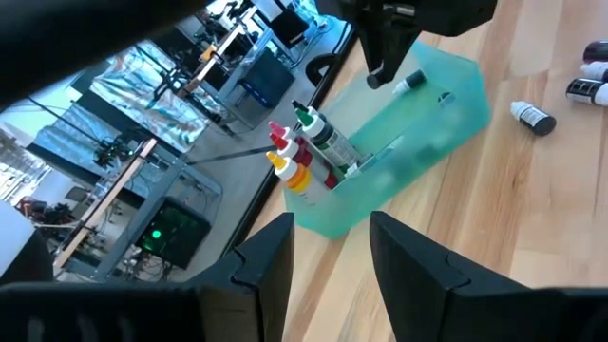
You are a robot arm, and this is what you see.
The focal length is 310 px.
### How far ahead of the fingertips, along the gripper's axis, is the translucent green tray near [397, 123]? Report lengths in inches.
Looks like 13.4 inches.

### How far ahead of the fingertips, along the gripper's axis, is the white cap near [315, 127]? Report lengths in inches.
Looks like 11.6 inches.

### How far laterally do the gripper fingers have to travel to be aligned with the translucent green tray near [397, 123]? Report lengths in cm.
Just about 11.9 centimeters to the right.

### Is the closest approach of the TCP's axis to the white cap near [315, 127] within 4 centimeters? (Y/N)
Y.

